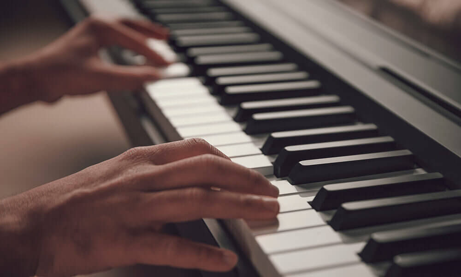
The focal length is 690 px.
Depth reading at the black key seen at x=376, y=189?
44.6 centimetres or so.
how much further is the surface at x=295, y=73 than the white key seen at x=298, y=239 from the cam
My estimate is 22.2 centimetres.
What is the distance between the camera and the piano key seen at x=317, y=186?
Approximately 46.1 centimetres.
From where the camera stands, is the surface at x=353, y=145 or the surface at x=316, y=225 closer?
The surface at x=316, y=225 is closest.
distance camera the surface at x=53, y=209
Roughly 44.2 centimetres.
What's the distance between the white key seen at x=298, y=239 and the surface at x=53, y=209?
About 15.8 centimetres apart.
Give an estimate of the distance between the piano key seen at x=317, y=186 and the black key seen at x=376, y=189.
That's roughly 3.9 centimetres.
